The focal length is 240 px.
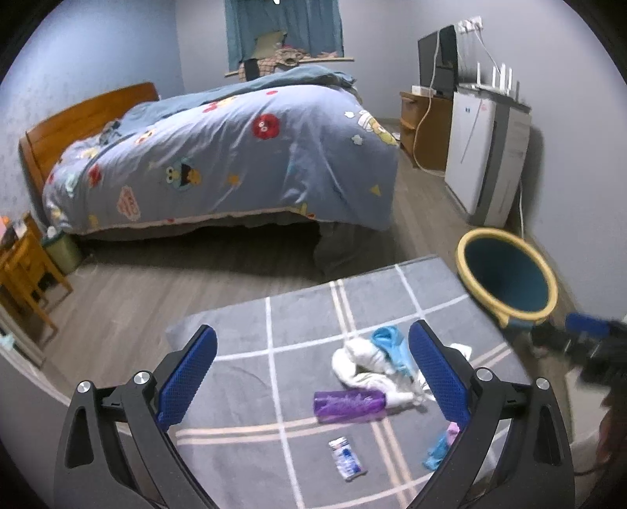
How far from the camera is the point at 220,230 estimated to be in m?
1.006

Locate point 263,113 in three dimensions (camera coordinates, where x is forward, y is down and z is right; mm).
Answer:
(554, -388, -135)

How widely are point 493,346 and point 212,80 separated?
3662 millimetres

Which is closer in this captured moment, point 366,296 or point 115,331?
point 366,296

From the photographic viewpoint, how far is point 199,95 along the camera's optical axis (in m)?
0.930

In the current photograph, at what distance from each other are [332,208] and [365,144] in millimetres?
187

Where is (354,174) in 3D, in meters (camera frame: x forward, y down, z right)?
(0.577, -0.213, 0.102)

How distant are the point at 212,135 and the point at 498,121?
994 millimetres

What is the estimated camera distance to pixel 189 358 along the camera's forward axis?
7.9 cm

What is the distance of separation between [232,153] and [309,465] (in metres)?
0.708

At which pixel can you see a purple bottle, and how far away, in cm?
(349, 405), 24.7 cm

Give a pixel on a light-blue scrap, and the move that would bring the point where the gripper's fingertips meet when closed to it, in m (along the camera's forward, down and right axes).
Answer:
(390, 345), offset (0.160, 0.079, 0.100)

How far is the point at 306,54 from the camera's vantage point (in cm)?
219.0

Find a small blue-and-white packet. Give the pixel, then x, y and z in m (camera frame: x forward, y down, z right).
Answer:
(347, 464), at (0.202, 0.240, 0.039)

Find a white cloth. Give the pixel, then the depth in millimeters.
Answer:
(361,364), 294 millimeters

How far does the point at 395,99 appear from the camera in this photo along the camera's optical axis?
2390 mm

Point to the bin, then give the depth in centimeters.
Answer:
(510, 282), 46.6 centimeters

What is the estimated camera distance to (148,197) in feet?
2.339

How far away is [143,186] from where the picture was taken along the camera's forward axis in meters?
0.691

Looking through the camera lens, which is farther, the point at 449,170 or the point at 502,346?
the point at 449,170

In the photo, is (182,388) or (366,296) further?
(366,296)

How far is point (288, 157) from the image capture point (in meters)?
0.591
